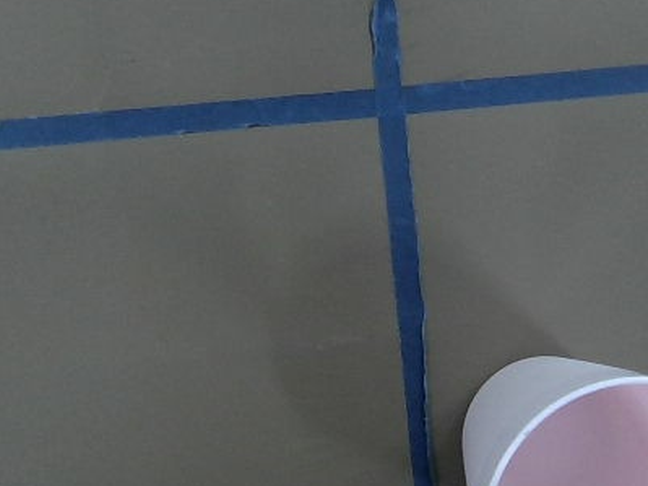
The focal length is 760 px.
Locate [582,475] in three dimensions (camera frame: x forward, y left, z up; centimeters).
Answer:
(26.1, -9.1, -8.2)

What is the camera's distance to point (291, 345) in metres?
0.267

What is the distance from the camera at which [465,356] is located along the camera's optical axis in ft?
0.873

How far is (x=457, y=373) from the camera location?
0.266 meters

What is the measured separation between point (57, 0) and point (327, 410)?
0.169 meters

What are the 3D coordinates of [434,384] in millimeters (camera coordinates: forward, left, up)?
(267, -39, -50)

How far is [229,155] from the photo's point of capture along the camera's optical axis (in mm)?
265

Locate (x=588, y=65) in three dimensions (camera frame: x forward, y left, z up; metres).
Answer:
(0.261, -0.094, 0.063)

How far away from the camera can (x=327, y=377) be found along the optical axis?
267 mm

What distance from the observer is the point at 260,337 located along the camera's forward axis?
267 millimetres

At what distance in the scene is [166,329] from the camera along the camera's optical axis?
0.268 meters

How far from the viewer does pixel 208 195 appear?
0.266 meters

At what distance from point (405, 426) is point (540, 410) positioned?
3.61 inches

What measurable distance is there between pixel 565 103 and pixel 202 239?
137 mm

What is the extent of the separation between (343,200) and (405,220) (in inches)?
0.90

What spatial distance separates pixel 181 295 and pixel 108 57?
85 millimetres

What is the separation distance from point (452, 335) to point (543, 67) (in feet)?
0.330

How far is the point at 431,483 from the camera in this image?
0.268 meters
